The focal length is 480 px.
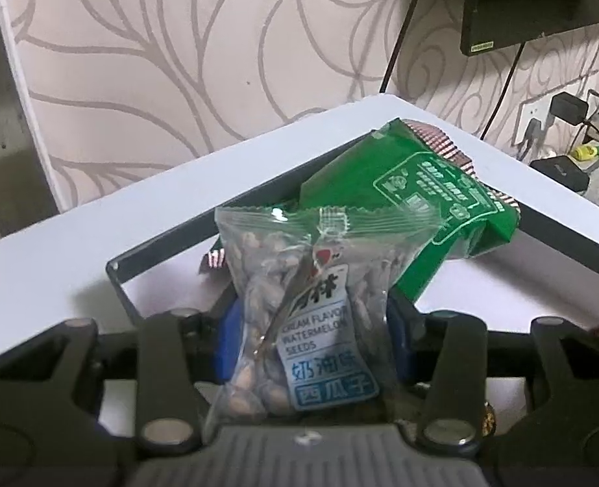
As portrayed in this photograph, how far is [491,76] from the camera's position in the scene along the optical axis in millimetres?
652

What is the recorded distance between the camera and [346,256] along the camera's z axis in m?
0.133

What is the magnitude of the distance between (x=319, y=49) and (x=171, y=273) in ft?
1.117

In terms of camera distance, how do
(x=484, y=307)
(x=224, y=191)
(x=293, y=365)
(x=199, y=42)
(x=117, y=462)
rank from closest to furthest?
(x=117, y=462) → (x=293, y=365) → (x=484, y=307) → (x=224, y=191) → (x=199, y=42)

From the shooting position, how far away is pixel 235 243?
144 millimetres

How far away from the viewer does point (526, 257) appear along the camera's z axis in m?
0.225

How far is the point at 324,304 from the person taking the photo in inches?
5.04

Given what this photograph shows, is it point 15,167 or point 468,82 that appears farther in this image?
point 468,82

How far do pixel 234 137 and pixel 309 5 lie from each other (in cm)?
15.3

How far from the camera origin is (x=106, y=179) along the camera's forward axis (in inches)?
16.75

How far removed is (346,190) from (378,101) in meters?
0.219

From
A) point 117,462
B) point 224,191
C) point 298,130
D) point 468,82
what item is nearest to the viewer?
point 117,462

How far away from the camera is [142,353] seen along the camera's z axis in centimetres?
8.6

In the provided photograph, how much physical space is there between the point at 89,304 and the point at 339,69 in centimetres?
37.8

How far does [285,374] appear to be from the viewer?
123 millimetres

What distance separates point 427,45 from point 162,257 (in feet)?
1.543

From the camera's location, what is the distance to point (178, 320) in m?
0.102

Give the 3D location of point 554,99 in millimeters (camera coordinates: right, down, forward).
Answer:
(483, -260, 788)

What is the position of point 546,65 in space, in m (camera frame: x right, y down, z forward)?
(0.437, -0.300, 0.725)

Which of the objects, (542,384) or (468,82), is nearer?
(542,384)

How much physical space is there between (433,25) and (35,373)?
57.8cm

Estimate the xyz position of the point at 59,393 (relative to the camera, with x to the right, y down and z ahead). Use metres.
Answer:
(-0.040, 0.026, 0.072)

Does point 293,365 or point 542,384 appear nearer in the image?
point 542,384
